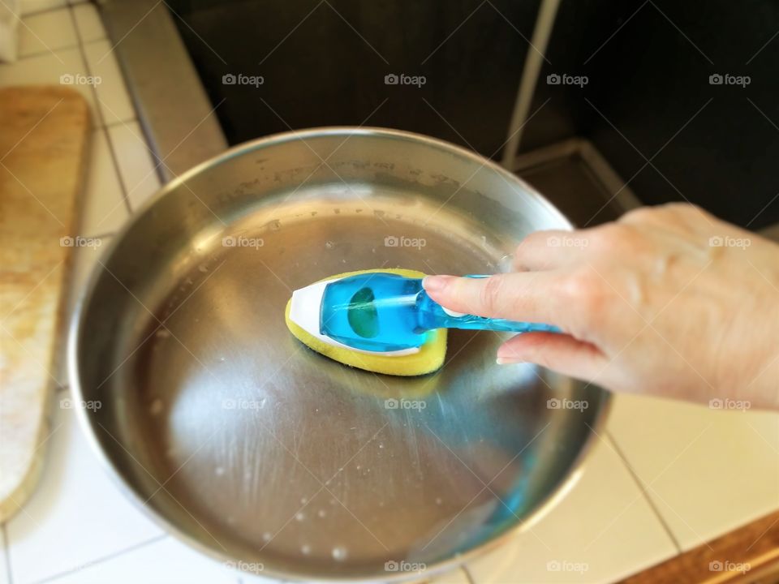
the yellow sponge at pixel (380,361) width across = 5.8 centimetres
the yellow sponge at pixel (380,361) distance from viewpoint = 51.7 centimetres
